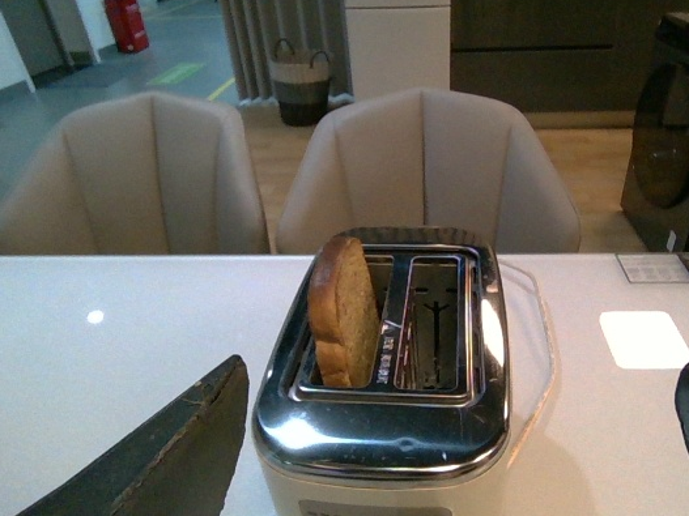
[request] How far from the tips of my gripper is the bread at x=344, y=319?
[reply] I'd put it at 240 millimetres.
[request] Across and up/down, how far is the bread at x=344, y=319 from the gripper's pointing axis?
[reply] You'd move 56 millimetres to the left and 130 millimetres down.
